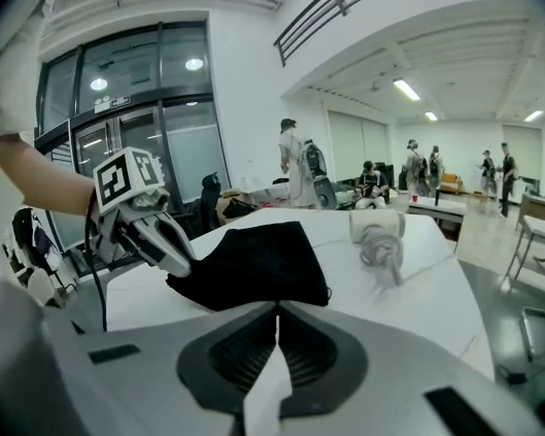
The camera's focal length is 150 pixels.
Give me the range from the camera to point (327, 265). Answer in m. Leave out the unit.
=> 0.274
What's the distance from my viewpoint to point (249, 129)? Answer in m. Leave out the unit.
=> 2.479
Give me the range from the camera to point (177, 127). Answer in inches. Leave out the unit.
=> 88.4
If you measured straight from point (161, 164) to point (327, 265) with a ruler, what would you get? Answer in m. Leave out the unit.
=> 2.915
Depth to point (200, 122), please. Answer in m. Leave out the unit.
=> 2.401
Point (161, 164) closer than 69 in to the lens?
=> No.
